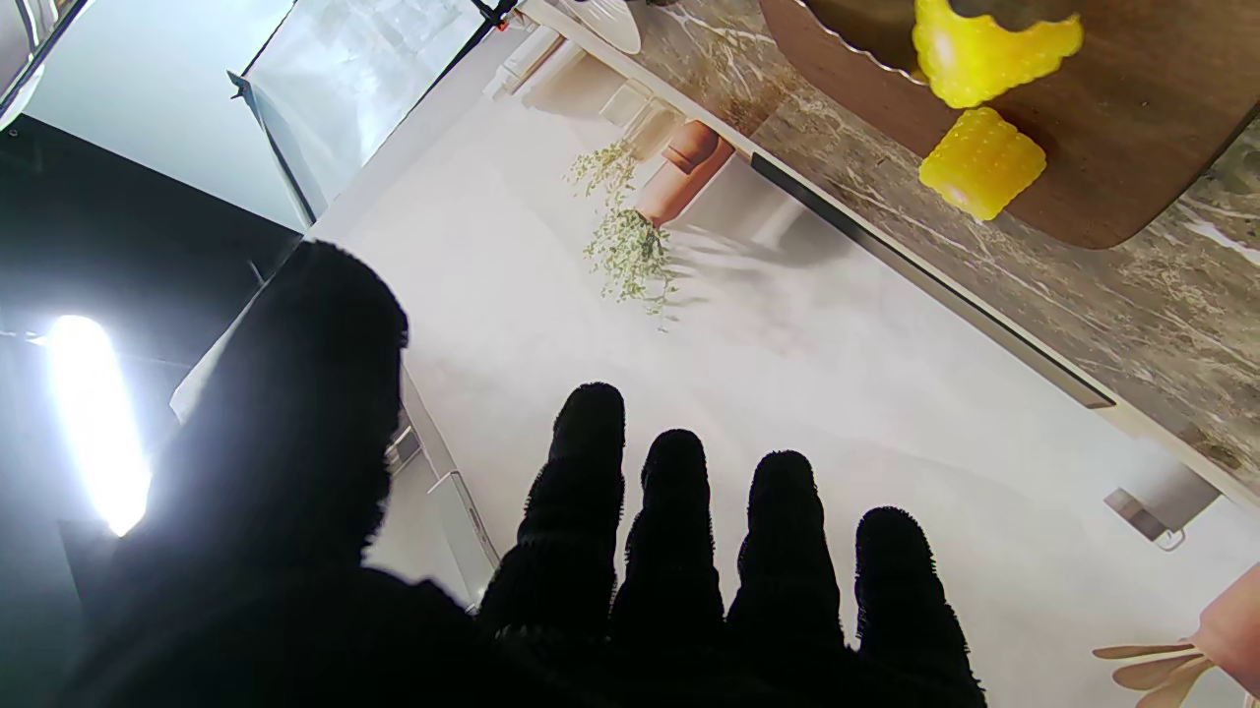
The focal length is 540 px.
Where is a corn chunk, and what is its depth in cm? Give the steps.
Position in the image: (986, 160)
Edge pixels: (945, 135), (1017, 194)
Span in the image = sqrt((1017 - 945)^2 + (194 - 135)^2) = 93 px
Physical span ≈ 4.3 cm
Depth = focal length * physical span / span in the image = 540 * 4.3 / 93 = 25.0 cm
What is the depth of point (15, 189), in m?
2.271
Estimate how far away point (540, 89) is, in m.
1.009
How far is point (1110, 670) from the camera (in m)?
0.461
